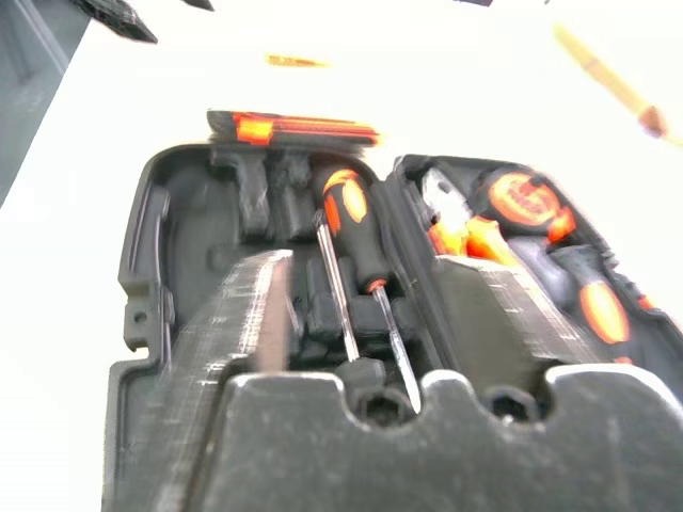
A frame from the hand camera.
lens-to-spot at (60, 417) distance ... 16 cm
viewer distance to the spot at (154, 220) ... 21 cm
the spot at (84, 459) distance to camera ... 15 cm
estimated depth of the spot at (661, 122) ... 45 cm
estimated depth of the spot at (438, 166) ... 28 cm
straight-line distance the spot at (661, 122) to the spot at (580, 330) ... 35 cm
